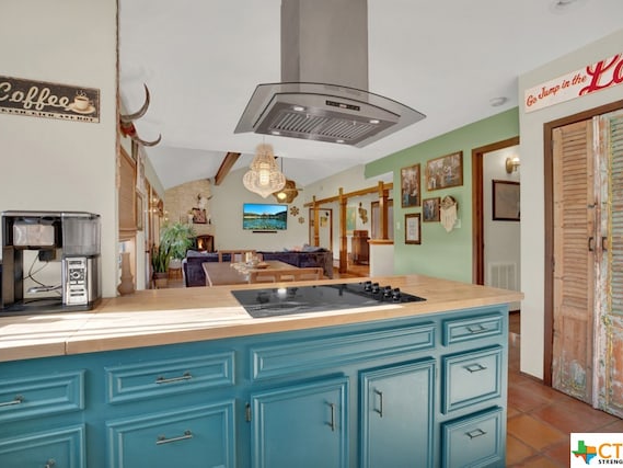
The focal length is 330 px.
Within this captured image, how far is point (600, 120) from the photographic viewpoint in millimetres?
2092

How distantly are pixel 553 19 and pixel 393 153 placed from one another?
3429 millimetres

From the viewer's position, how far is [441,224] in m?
4.30

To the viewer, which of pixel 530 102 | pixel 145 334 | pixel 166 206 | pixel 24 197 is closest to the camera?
pixel 145 334

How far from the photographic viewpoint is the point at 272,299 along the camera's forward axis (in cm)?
148

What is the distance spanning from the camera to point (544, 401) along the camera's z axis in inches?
88.4

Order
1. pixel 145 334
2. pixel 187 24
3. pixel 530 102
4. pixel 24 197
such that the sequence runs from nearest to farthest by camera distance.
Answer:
1. pixel 145 334
2. pixel 24 197
3. pixel 187 24
4. pixel 530 102

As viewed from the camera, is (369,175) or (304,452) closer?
(304,452)

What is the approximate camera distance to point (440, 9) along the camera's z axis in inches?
74.3

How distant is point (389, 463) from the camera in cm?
133

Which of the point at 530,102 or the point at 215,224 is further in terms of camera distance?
the point at 215,224

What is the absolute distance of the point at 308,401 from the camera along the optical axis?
3.94 feet

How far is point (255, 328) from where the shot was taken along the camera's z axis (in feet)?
3.64

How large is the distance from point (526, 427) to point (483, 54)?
8.40 ft

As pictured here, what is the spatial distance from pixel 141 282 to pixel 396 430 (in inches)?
195

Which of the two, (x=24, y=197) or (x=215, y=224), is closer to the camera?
(x=24, y=197)

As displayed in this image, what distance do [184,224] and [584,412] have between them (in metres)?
9.78

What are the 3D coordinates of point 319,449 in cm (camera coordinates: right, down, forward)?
(3, 81, 122)

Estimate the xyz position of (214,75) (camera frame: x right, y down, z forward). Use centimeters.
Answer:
(-81, -133, 278)

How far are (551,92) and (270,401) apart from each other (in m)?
2.87

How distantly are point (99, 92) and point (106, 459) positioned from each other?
143 cm

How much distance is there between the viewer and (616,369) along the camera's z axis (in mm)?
2024

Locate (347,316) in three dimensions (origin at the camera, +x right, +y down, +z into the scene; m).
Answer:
(0.14, 0.31, 1.23)
